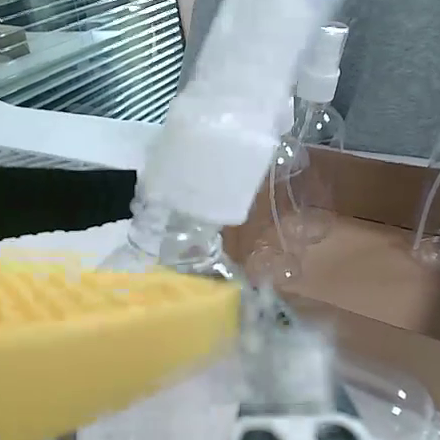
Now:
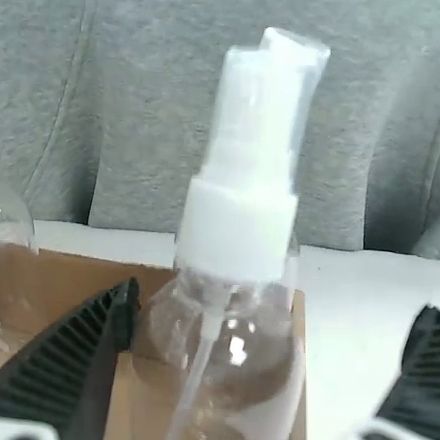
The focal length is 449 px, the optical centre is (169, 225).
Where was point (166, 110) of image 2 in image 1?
[421, 57]
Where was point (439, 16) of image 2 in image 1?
out of view
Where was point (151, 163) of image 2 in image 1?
[400, 98]
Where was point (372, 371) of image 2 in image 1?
out of view
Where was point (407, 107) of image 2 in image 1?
out of view
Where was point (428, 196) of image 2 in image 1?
out of view
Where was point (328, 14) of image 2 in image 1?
out of view
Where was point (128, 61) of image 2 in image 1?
[396, 20]
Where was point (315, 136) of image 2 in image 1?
out of view
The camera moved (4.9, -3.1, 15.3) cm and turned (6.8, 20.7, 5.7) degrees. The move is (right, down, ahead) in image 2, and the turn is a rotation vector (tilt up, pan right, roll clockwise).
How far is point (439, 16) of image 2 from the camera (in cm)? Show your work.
In image 1: out of view, so can't triangulate
Depth: about 23.7 cm
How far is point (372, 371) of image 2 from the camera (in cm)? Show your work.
In image 1: out of view, so can't triangulate
Depth: about 23.1 cm
